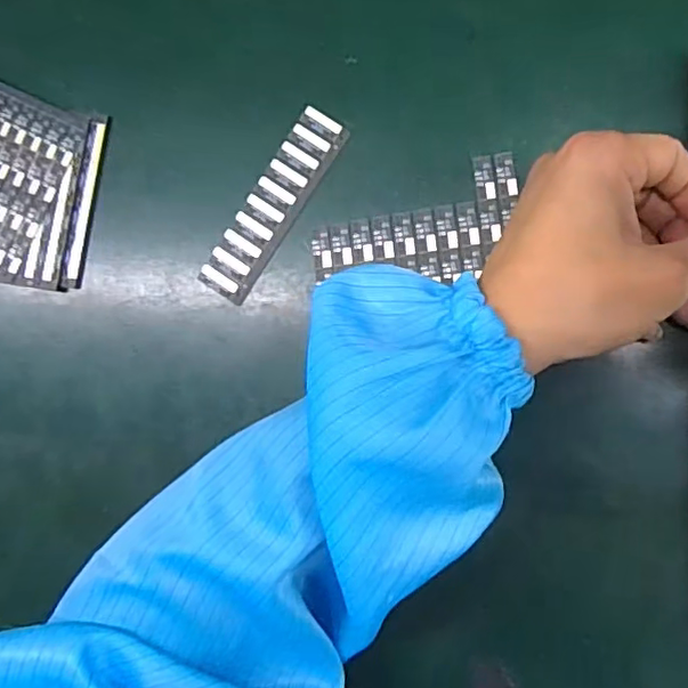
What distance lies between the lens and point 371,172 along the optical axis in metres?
0.30

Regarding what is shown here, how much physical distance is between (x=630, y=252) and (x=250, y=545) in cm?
16.7

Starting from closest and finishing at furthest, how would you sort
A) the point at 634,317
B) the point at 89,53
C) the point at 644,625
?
the point at 634,317 → the point at 644,625 → the point at 89,53

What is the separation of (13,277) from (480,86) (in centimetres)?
25.6

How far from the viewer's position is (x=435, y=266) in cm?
29.4

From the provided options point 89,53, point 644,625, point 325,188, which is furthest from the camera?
point 89,53

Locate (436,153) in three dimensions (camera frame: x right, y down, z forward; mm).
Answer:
(44, -91, 293)

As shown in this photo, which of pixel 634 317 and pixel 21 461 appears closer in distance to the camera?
pixel 634 317

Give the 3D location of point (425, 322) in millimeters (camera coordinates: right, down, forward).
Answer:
(30, -8, 226)

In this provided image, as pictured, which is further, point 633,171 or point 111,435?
point 111,435

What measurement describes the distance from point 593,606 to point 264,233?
22.8 centimetres

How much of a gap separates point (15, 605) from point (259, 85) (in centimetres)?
28.3

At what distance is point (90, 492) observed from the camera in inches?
13.62

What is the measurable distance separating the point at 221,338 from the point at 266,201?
7.0cm

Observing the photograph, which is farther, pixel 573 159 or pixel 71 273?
pixel 71 273

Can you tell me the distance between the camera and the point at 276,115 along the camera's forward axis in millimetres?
315

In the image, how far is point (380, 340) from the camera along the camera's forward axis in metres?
0.22

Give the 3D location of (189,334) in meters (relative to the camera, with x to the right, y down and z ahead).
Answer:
(-0.073, -0.006, 0.331)

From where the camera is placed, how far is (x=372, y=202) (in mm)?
304

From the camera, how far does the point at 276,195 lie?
315mm

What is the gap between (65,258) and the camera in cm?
35.1

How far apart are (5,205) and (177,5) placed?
137 millimetres

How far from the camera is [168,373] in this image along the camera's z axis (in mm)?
334
